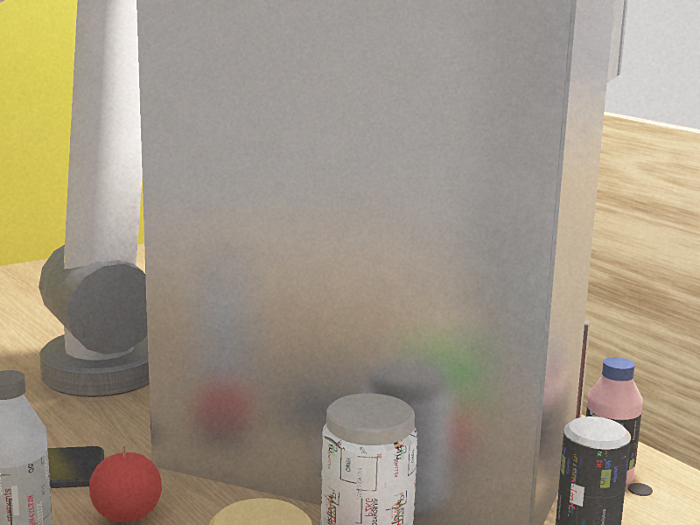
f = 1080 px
Q1. Could you tell me how far apart the jar at (368,461) and the surface at (632,366) really are?
A1. About 312 mm

Q2. Do you think the coin at (640,489) or the jar at (368,461) is closer to the camera?
A2. The jar

Q3. What depth would a depth sensor at the camera report for the surface at (475,378)?
A3. About 913 mm

Q4. How far does the surface at (475,378) sit from the coin at (640,489)?
A4. About 253 mm

Q5. I'm wondering how far the surface at (556,36) is from the surface at (513,476).
A5. About 371 mm

Q6. How far off is the surface at (527,294) from the surface at (619,231)?
A6. About 667 mm

Q7. What distance is the surface at (513,476) from the camera at?
A7. About 924 mm

Q8. Is distance camera to the surface at (632,366) smaller than 400 mm? Yes or no?
A8. No

